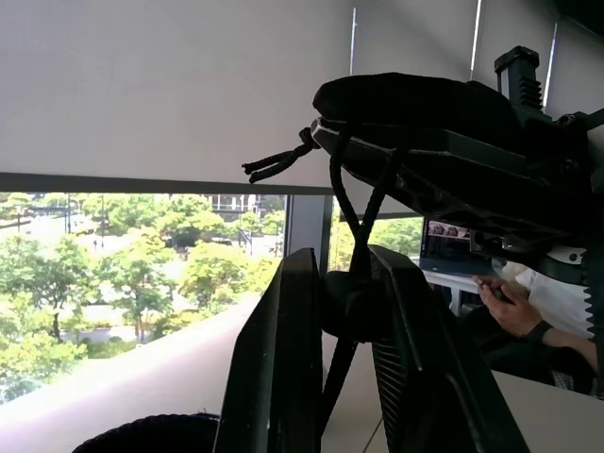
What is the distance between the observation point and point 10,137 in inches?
15.62

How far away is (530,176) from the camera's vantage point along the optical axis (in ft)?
0.338

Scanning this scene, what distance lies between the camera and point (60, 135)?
17.22 inches

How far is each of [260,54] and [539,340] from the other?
81.0 centimetres

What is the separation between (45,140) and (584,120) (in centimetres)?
49.8

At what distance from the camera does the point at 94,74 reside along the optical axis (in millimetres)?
463

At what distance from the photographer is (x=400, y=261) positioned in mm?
85

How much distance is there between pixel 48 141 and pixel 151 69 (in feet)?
0.596

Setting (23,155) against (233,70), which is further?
(233,70)

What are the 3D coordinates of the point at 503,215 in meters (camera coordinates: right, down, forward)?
(0.057, -0.004, 0.106)

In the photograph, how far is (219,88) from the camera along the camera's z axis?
0.650m

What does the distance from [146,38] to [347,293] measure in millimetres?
571

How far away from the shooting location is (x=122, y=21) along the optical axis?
0.486 metres

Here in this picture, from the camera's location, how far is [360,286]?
7.7cm

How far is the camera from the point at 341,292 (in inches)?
3.02

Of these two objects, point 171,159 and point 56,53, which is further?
point 171,159

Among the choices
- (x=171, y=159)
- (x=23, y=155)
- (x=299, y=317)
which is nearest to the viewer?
(x=299, y=317)

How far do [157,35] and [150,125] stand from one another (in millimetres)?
127

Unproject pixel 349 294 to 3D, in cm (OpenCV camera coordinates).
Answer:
(0.9, 1.3, 7.5)

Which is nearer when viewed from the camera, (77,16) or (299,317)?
(299,317)

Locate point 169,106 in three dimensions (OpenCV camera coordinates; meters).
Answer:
(-0.205, -0.188, 0.569)

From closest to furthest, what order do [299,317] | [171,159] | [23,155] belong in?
[299,317] → [23,155] → [171,159]
